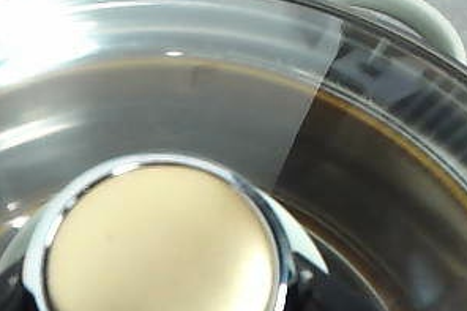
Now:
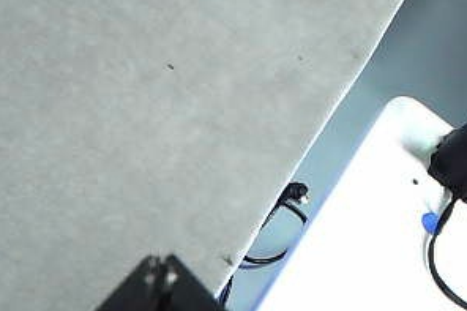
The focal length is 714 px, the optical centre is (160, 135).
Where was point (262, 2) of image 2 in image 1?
out of view
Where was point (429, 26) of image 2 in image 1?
out of view
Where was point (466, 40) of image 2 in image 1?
out of view
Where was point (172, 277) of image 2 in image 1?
on the gripper
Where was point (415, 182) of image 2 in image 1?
out of view
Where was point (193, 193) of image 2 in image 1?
out of view
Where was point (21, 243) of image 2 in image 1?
out of view
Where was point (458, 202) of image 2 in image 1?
out of view
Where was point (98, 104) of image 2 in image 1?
out of view
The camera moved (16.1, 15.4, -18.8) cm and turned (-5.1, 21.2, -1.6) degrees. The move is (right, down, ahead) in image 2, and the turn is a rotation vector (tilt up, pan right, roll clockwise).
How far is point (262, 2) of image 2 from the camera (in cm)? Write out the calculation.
In image 1: out of view, so can't triangulate
Estimated depth: about 63.6 cm
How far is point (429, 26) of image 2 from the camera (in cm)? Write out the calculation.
In image 1: out of view, so can't triangulate
Estimated depth: about 198.0 cm
